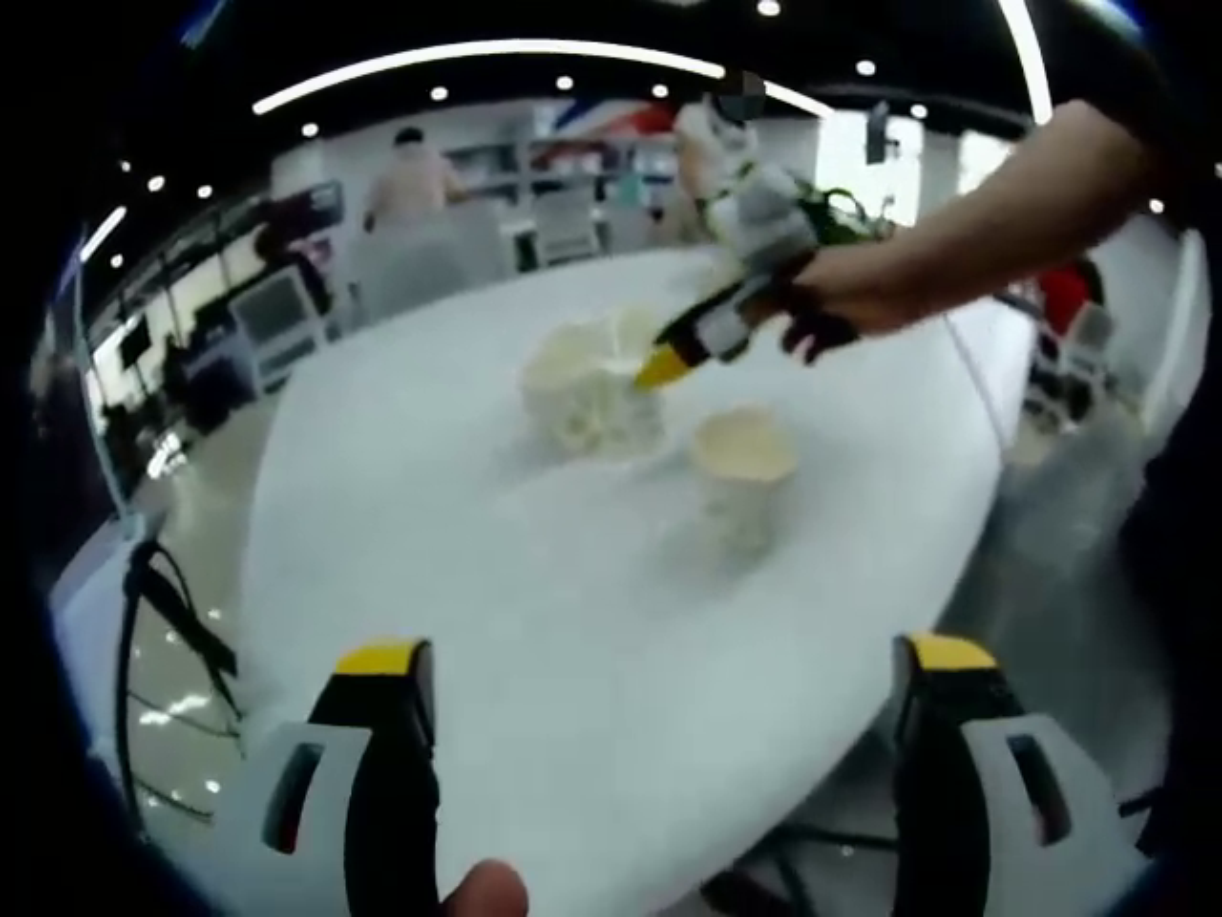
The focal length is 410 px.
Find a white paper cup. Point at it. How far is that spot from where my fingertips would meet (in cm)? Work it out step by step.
Where the fingertips would meet: pixel (646, 626), depth ~ 12.4 cm
White paper cup: pixel (745, 459), depth ~ 25.4 cm
Ahead = object depth - fingertip depth = 25.4 - 12.4 = 13.0 cm
Right of the fingertips ~ 6.0 cm
Down from the fingertips ~ -5.7 cm
Straight-line distance = sqrt(ahead**2 + right**2 + down**2) = sqrt(13.0**2 + 6.0**2 + (-5.7)**2) = 15.4 cm
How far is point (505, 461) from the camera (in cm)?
38.6
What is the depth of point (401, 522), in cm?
32.0
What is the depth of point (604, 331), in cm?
44.6
